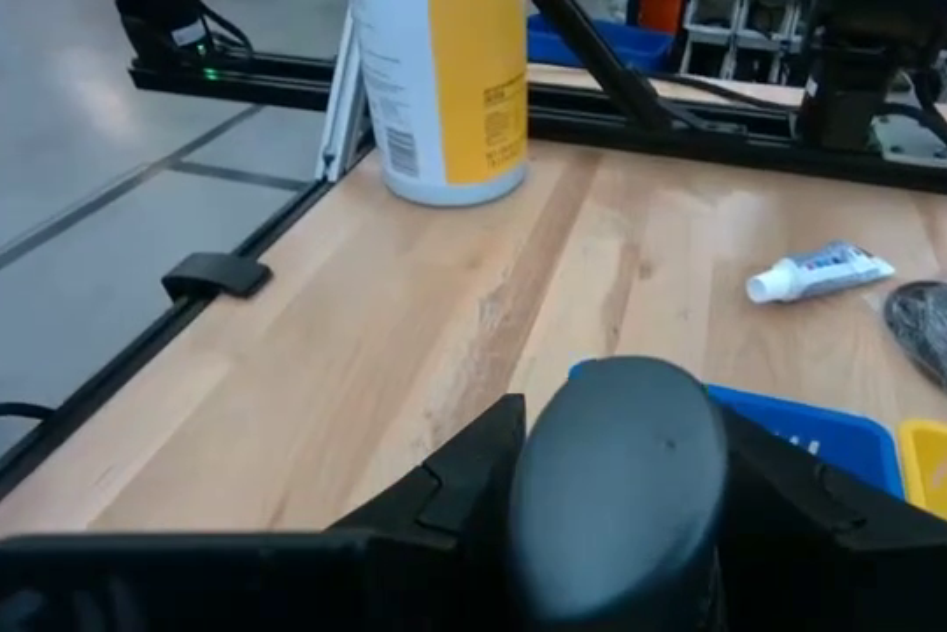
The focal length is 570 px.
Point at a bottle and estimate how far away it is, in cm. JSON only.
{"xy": [444, 67], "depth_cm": 33.2}
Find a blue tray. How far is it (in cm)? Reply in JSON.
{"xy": [849, 441], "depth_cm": 19.1}
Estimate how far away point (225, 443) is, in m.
0.25
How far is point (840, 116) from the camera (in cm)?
40.8
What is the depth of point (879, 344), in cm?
30.4
